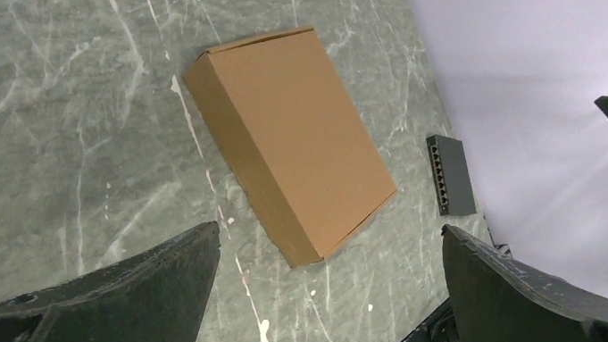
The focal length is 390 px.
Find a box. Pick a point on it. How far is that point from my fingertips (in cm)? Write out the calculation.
Where the fingertips would meet: at (328, 231), depth: about 14.9 cm
Box: at (262, 80), depth: about 44.3 cm
Ahead = object depth - fingertip depth = 44.3 - 14.9 = 29.4 cm
Right of the fingertips: about -8.8 cm
Down from the fingertips: about -13.9 cm
Total distance = sqrt(ahead^2 + right^2 + down^2) = sqrt(29.4^2 + (-8.8)^2 + (-13.9)^2) = 33.7 cm
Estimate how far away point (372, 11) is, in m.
0.76
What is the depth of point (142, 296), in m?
0.09
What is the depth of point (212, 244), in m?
0.14
